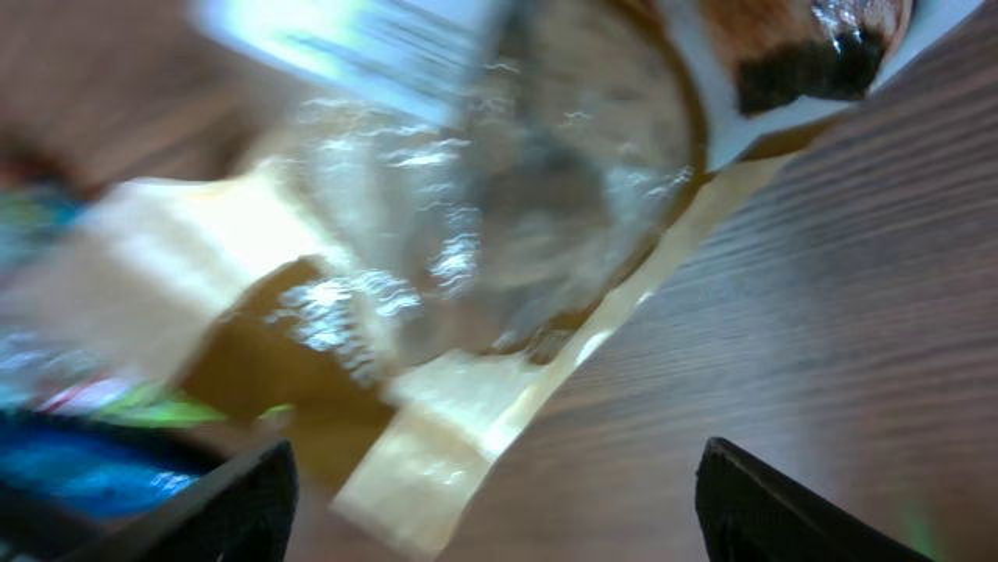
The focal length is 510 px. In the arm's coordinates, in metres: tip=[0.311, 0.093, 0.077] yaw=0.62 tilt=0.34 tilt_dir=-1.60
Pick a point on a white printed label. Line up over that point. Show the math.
White printed label: at (399, 49)
Where the gripper would land: (552, 222)
Gap right in the image ≈ -0.045 m
Gap up in the image ≈ 0.047 m
Image right, in the arm's axes = (cos(yaw), sin(yaw)) = (cos(0.62), sin(0.62)) = (0.814, 0.581)
Image up, in the arm's axes = (-sin(yaw), cos(yaw)) = (-0.581, 0.814)
Move = gap right · image right + gap up · image up = -0.045 · (0.814, 0.581) + 0.047 · (-0.581, 0.814) = (-0.064, 0.012) m
Target = tip + move = (0.311, 0.093) + (-0.064, 0.012) = (0.247, 0.105) m
Length of the move = √((-0.064)² + 0.012²) = 0.065 m
Lined up to begin with (within 0.02 m)? 0.065 ≥ 0.02, so no
